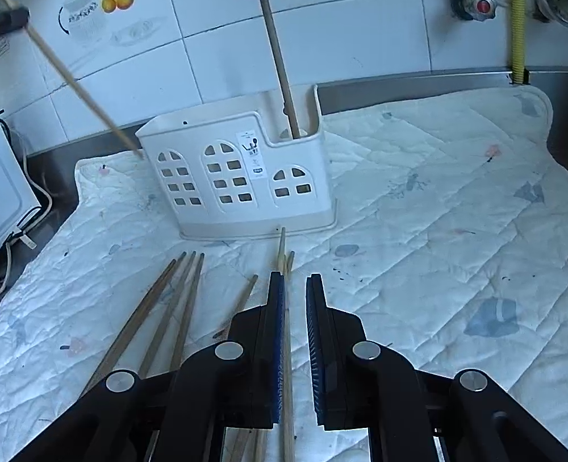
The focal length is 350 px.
Relative to the camera, the holder at 235,174 sits at a depth of thirty-four centimetres.
Out of point 299,319 and point 33,253, closest to the camera is point 299,319.
Of the two, point 534,41 and point 61,84, the one nearest the camera is point 534,41.
Of point 141,14 and point 543,198, the one with the larger depth is point 141,14.
Point 236,23 is at a depth of forty-one centimetres.
